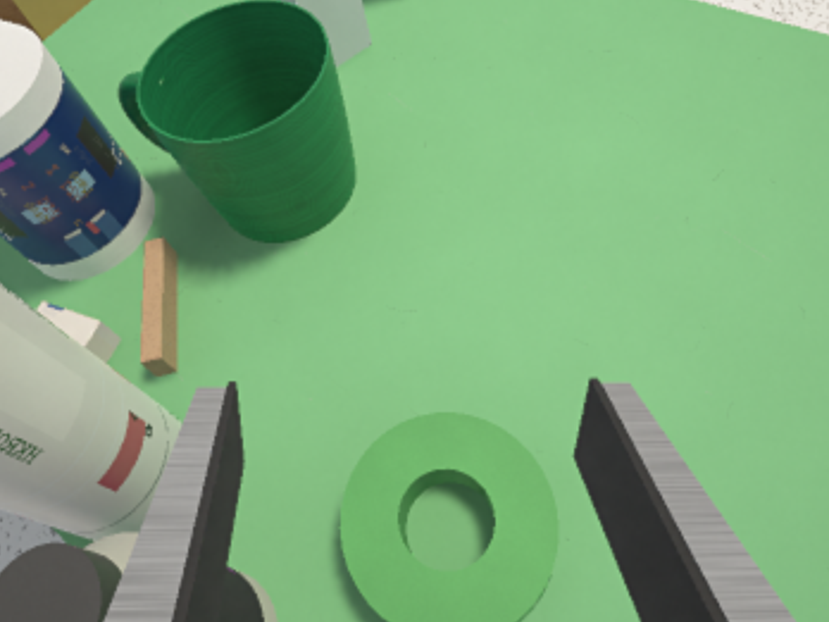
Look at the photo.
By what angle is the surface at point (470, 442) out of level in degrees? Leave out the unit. 0
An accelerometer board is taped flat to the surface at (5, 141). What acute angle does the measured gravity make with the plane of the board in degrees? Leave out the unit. 0
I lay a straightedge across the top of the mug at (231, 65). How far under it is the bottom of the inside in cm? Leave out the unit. 7.0
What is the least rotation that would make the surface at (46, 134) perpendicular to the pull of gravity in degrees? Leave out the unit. 90
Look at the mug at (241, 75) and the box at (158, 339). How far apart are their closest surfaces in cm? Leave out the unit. 2.6
